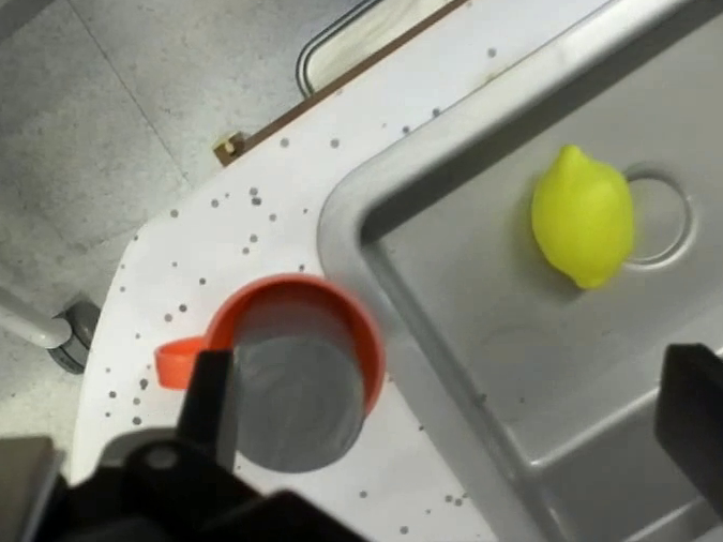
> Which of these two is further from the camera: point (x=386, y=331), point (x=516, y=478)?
point (x=516, y=478)
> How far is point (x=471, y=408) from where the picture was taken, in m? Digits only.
0.314
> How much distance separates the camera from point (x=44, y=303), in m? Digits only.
0.824
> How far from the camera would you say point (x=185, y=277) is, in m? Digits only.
0.265
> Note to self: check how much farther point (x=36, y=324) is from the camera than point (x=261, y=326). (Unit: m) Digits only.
0.490
